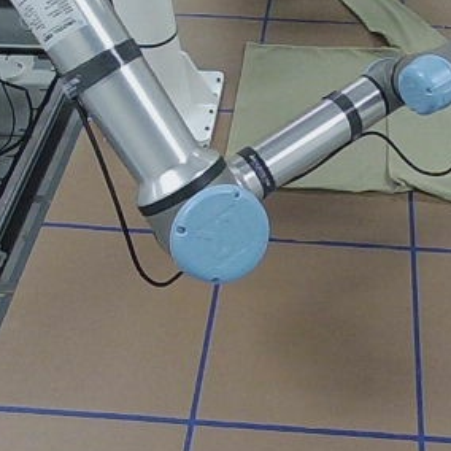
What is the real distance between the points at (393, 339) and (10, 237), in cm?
178.0
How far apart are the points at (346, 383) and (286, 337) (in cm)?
14.5
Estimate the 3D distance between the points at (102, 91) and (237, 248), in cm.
21.9
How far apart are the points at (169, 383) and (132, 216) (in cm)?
41.1
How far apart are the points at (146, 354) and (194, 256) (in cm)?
50.7
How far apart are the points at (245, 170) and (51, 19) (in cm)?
31.9
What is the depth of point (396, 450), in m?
1.00
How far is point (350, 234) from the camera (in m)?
1.26
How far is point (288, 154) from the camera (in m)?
0.84
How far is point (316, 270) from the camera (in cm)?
120.6
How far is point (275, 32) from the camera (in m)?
1.67
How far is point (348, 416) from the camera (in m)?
1.03
